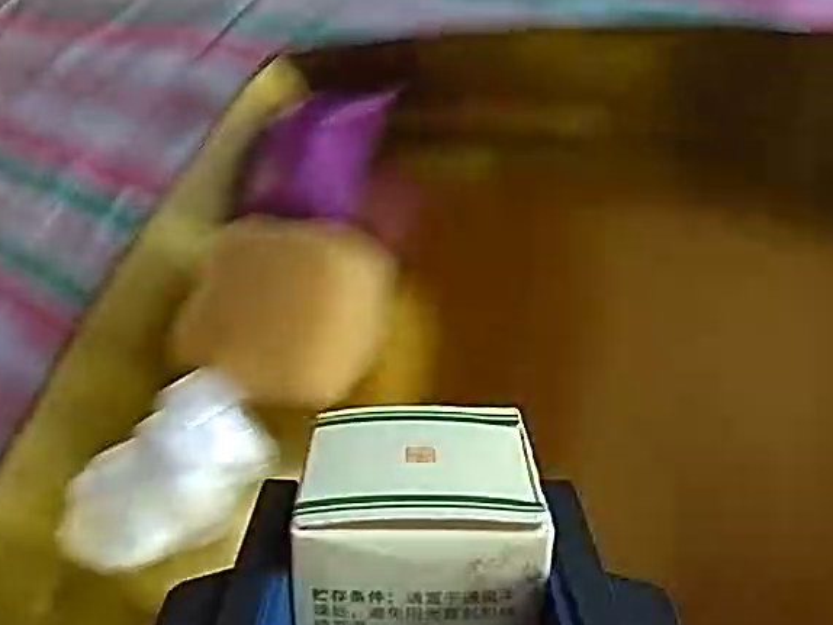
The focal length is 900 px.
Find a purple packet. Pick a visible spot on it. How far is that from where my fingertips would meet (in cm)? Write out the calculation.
Where the fingertips would meet: pixel (421, 516), depth ≈ 12.9 cm
Purple packet: pixel (311, 163), depth ≈ 32.0 cm
Forward = object depth − fingertip depth = 32.0 − 12.9 = 19.1 cm
Right of the fingertips ≈ -3.8 cm
Down from the fingertips ≈ -7.5 cm
Distance = √(forward² + right² + down²) = √(19.1² + (-3.8)² + (-7.5)²) = 20.9 cm
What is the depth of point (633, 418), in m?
0.250
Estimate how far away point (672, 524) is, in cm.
22.6
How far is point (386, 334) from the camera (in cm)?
30.3
